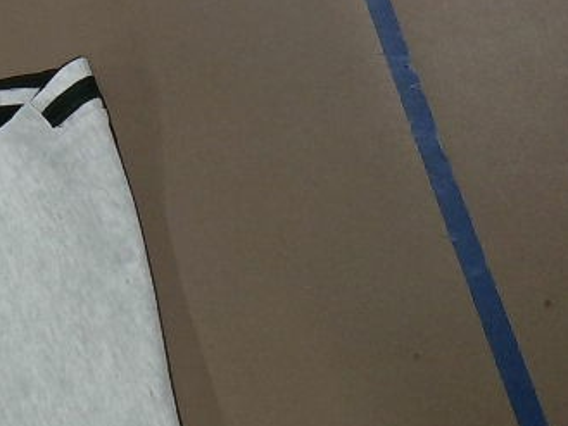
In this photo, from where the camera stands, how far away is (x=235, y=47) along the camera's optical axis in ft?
1.305

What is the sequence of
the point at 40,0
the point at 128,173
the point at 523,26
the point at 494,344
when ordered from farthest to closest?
the point at 40,0 > the point at 128,173 > the point at 523,26 > the point at 494,344

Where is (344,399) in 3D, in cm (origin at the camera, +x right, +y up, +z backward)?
(2.6, -7.9, -34.2)

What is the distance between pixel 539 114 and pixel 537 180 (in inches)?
1.11

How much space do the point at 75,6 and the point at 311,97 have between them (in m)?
0.149

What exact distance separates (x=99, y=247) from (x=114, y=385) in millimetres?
69

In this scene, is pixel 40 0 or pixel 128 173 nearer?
pixel 128 173

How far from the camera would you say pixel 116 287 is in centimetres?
37.7

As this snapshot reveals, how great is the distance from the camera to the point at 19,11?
0.441m

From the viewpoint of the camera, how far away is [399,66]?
1.220ft

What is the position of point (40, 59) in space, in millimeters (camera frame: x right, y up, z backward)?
(-133, 85, -430)

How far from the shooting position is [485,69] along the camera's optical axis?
1.184ft

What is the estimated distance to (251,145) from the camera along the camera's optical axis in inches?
15.07

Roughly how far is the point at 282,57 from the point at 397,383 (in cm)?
16.1

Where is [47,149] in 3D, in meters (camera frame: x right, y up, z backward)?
(-0.120, 0.033, -0.399)

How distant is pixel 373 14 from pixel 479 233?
114 mm

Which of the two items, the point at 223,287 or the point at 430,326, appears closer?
the point at 430,326

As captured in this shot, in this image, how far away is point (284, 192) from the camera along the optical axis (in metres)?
0.372

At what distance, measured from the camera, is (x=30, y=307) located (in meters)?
0.389

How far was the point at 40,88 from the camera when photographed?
0.422m

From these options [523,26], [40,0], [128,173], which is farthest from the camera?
[40,0]

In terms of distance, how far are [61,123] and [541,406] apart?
252mm
